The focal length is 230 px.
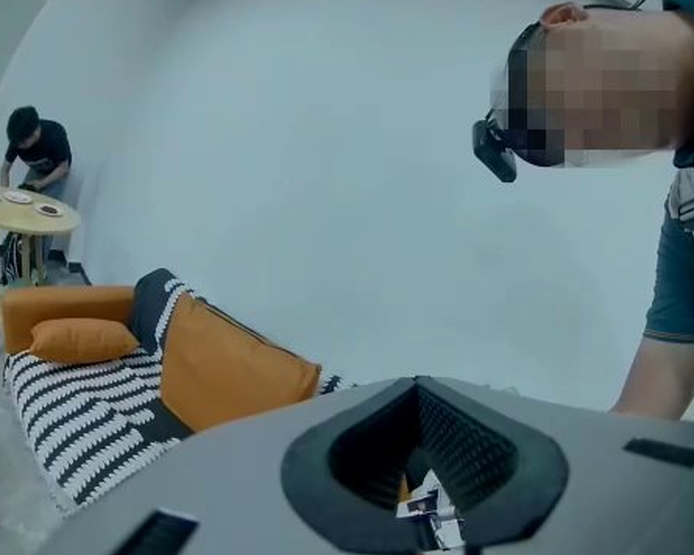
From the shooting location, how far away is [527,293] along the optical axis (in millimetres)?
547

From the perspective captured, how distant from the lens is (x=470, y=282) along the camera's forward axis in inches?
23.83

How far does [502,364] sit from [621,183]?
73.6 centimetres

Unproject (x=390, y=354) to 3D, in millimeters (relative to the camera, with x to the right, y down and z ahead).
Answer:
(127, 240, 705)

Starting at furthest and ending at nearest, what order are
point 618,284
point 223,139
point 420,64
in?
point 223,139
point 420,64
point 618,284

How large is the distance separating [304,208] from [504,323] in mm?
718

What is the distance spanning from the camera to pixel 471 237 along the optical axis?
59.7 cm

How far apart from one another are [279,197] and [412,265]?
19.82 inches

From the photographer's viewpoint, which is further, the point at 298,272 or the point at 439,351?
the point at 298,272

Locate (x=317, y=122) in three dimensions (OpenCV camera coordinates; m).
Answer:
(-0.126, -0.534, 0.737)

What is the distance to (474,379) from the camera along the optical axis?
615 millimetres

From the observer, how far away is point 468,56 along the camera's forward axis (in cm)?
54.3

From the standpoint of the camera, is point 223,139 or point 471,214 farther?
point 223,139

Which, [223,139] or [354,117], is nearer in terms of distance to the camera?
[354,117]

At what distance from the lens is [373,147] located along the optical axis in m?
0.678

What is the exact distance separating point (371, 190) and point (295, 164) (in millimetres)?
295

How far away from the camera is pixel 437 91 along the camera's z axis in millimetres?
594

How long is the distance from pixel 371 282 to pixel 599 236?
2.429ft

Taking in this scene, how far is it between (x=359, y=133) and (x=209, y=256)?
72.1 centimetres

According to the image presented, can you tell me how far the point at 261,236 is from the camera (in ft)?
2.704

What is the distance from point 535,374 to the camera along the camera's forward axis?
55.0cm

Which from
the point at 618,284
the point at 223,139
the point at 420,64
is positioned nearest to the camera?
the point at 618,284

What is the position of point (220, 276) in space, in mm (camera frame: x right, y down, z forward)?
(-484, 2, 894)
